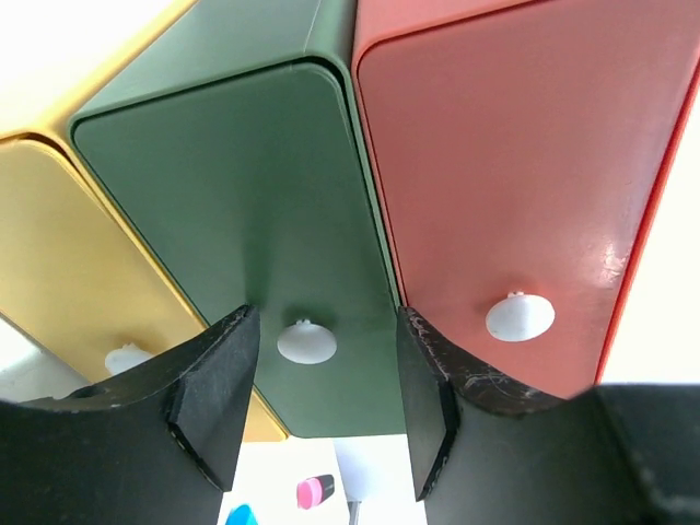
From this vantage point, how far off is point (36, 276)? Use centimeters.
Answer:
14.3
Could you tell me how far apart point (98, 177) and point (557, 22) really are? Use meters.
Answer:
0.116
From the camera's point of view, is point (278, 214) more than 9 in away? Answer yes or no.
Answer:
No
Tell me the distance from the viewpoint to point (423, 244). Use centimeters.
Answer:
12.5
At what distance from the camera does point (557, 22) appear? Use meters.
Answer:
0.084
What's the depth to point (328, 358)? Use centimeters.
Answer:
15.9
